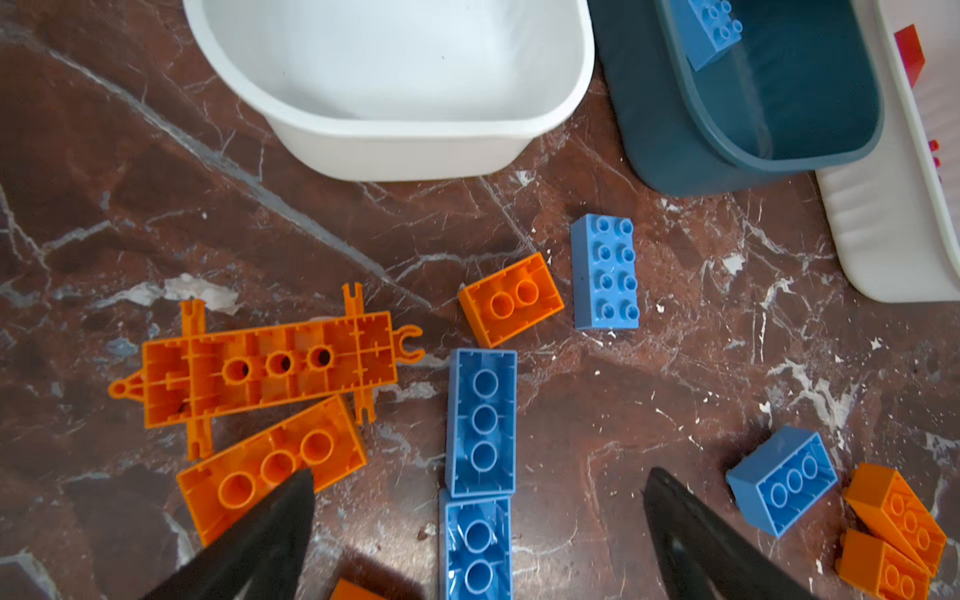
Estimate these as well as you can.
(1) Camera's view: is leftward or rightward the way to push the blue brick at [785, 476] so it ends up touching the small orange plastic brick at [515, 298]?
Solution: leftward
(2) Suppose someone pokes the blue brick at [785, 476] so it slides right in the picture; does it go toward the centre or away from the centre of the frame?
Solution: away from the centre
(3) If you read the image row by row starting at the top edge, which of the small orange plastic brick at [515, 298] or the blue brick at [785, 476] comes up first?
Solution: the small orange plastic brick
